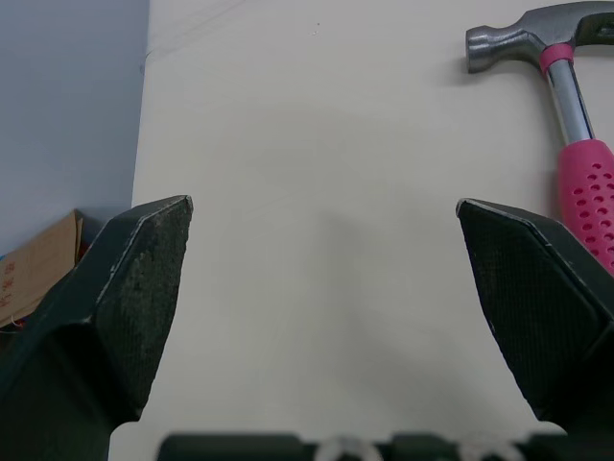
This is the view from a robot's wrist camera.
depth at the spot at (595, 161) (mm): 137
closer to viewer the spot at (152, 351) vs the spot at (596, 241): spot at (152, 351)
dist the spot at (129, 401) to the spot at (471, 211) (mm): 85
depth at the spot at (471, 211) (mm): 94
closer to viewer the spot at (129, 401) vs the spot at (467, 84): spot at (129, 401)
